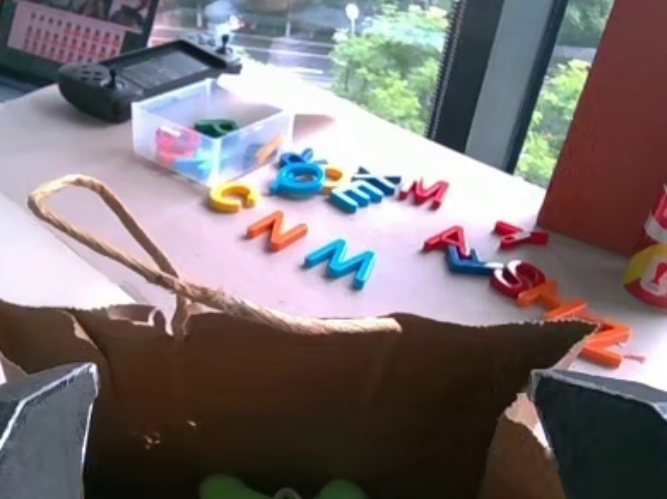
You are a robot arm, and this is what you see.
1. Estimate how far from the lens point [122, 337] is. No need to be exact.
9 in
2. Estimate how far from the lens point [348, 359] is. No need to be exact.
10 in
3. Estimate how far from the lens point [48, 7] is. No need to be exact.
40 in
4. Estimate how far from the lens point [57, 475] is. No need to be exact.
3 in
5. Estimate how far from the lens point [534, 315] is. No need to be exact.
20 in
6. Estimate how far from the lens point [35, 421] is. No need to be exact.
3 in
